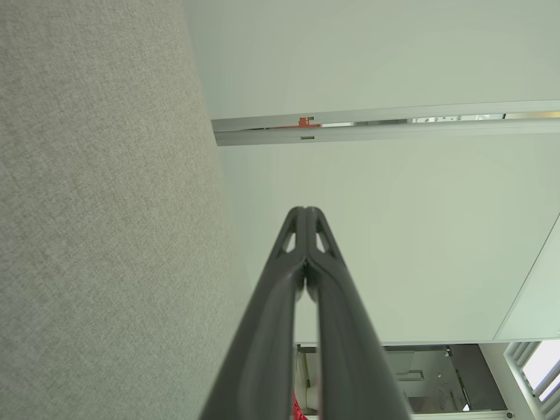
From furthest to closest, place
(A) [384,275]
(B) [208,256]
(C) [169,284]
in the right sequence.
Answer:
(A) [384,275], (B) [208,256], (C) [169,284]

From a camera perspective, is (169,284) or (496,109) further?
(496,109)

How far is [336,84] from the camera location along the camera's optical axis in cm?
63.6

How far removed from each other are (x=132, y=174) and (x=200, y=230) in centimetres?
12.4

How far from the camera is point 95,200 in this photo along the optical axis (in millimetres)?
185

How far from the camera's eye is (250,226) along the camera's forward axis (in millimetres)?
901

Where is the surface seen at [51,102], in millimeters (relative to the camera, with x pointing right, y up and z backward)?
(-125, 59, -156)

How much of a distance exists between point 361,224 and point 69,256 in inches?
30.55

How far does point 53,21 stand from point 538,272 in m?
1.261

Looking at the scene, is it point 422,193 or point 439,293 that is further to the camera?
point 439,293

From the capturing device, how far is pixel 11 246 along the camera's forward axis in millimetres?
137

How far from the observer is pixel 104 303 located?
0.627 ft

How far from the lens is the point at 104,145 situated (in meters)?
0.192

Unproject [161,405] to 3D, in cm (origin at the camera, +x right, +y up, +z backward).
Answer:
(-10.1, -16.8, -24.9)

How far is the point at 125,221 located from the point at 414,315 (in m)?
1.126

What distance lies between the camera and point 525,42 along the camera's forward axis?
53.6 centimetres

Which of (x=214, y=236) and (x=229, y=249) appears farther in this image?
(x=229, y=249)

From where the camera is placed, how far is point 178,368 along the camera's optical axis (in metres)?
0.275

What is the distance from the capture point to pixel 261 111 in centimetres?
69.3

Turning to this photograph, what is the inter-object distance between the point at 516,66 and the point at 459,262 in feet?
1.935

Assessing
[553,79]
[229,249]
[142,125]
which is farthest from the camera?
[553,79]

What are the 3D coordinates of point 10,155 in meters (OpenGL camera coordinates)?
(-0.128, 0.026, -0.136)

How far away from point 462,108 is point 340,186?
34.7cm
